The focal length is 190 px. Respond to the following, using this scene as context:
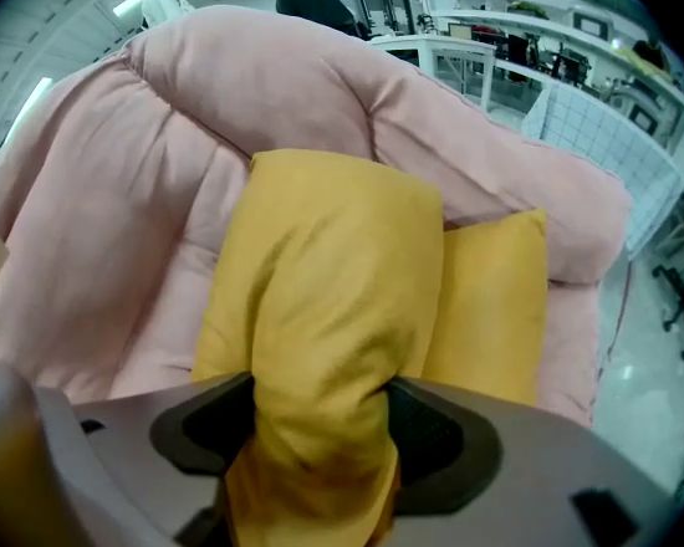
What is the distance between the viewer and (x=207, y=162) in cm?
14.1

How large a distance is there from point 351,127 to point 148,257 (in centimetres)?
23.2

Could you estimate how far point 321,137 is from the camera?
0.559 feet

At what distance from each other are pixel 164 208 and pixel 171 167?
0.125 feet

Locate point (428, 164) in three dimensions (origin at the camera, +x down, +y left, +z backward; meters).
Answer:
(-0.115, -0.092, -0.179)

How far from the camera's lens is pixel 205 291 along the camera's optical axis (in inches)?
5.59

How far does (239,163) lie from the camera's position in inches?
6.45

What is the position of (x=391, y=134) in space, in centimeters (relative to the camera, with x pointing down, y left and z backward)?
(-14.9, -5.5, -17.8)

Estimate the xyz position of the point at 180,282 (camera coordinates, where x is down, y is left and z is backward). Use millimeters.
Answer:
(6, 142, -132)

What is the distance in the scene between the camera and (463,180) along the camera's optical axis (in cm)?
17.2

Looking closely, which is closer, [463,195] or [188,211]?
[188,211]

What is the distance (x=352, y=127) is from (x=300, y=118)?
5.5 centimetres

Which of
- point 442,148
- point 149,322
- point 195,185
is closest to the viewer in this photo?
point 149,322

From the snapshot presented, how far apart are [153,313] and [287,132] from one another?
213mm

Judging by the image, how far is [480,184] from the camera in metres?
0.167

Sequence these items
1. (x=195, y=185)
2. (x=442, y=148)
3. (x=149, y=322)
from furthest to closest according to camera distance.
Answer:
(x=442, y=148), (x=195, y=185), (x=149, y=322)

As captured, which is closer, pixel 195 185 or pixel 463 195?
pixel 195 185

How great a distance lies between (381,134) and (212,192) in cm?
18.5

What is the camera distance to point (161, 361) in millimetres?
108

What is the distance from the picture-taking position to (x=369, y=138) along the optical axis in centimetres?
19.1

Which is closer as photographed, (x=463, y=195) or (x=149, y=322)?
(x=149, y=322)

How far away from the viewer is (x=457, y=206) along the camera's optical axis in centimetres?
18.6

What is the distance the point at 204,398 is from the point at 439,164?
0.253 metres
